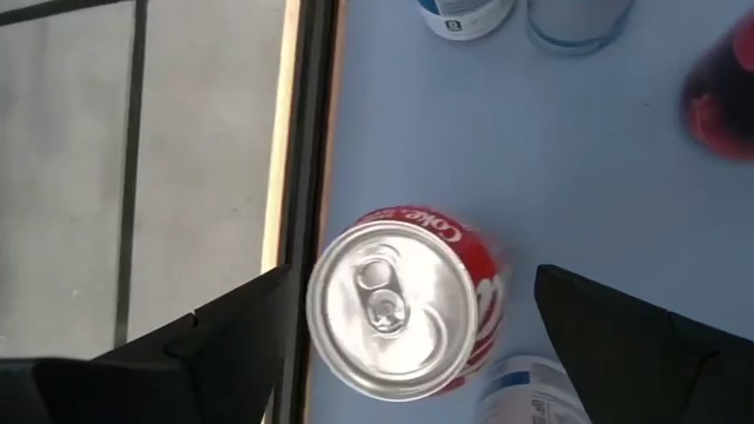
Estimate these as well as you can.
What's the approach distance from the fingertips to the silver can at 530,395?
The approach depth from the fingertips to the silver can at 530,395 is about 0.023m.
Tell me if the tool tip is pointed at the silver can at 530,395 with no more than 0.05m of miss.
no
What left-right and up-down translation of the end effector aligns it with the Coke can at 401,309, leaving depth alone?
You point straight at the Coke can at 401,309 after moving 0.004m left and 0.006m down.
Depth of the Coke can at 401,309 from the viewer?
Measured from the camera, the Coke can at 401,309 is 0.106m away.
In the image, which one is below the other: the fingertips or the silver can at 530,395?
In the image, the silver can at 530,395 is below the fingertips.
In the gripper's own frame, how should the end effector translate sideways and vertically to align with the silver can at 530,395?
To line the gripper up with the silver can at 530,395 in its own frame, it should move 0.051m right and 0.066m down.
